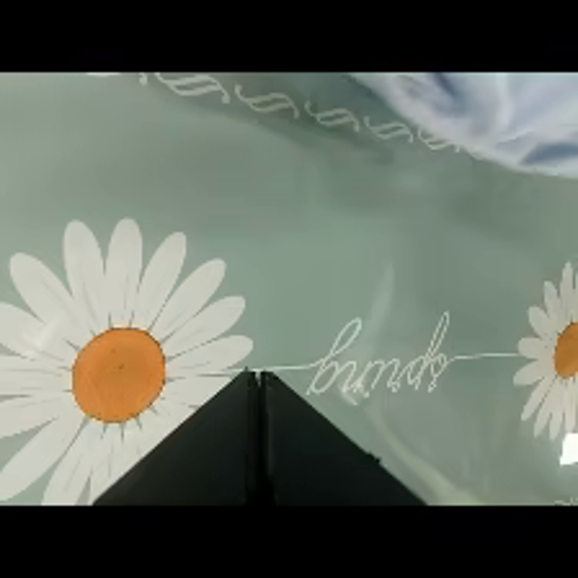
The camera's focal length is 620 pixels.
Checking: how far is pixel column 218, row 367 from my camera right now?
approximately 0.263 metres

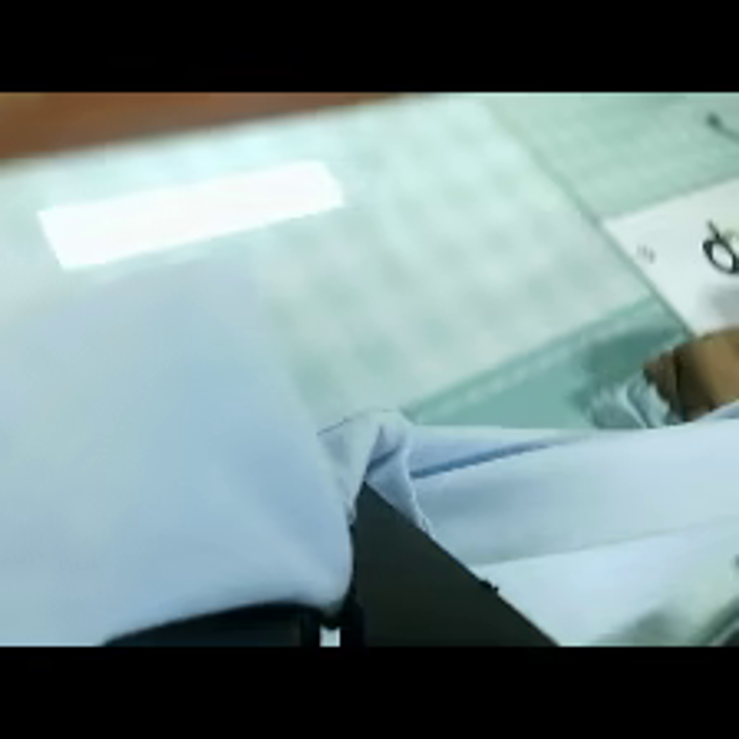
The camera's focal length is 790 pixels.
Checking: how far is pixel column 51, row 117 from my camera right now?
approximately 0.774 metres

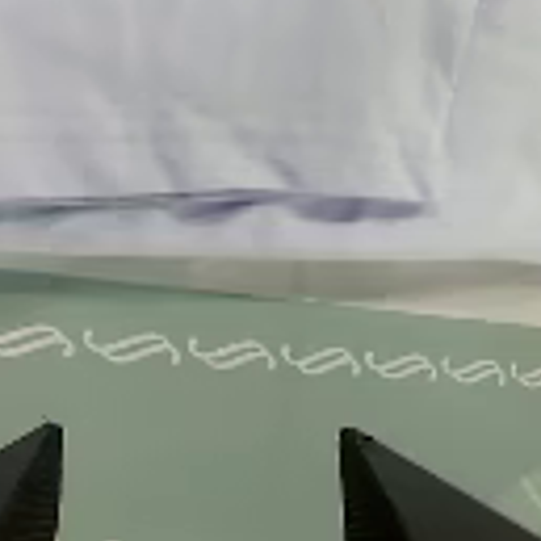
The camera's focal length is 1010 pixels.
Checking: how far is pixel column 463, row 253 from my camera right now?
approximately 0.369 metres

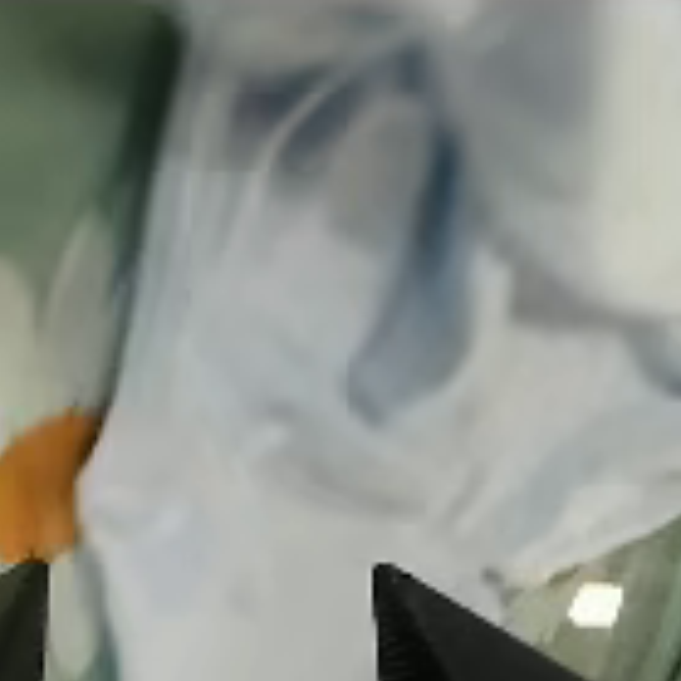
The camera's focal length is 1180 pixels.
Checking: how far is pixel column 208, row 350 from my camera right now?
approximately 0.271 metres

